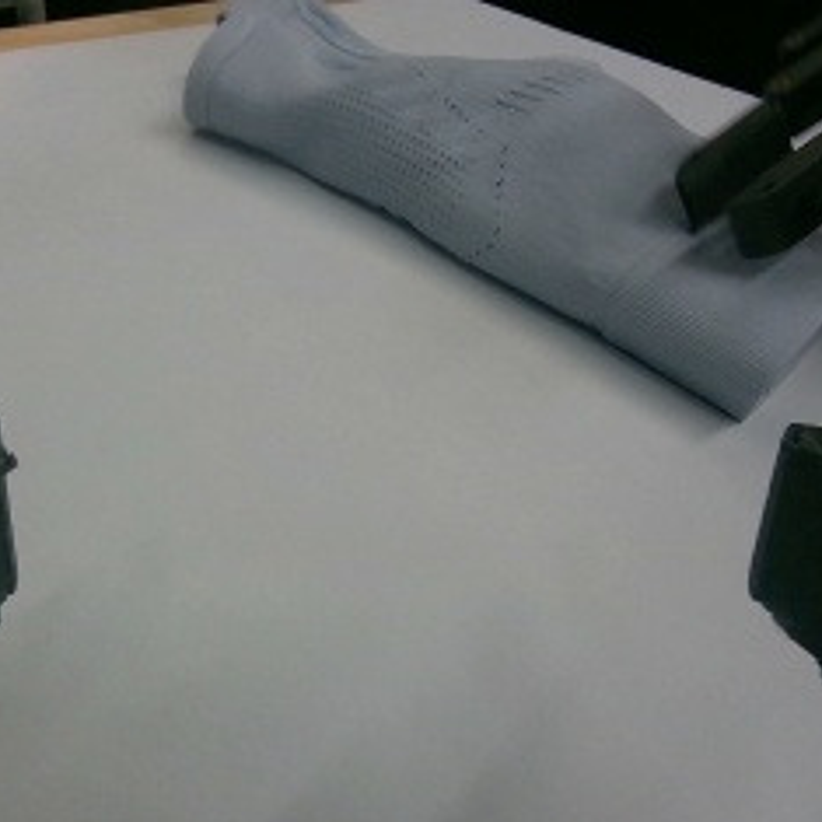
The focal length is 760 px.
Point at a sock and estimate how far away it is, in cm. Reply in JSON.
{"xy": [519, 155], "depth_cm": 28.0}
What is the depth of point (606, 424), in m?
0.239
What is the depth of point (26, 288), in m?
0.256
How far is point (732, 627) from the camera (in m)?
0.185
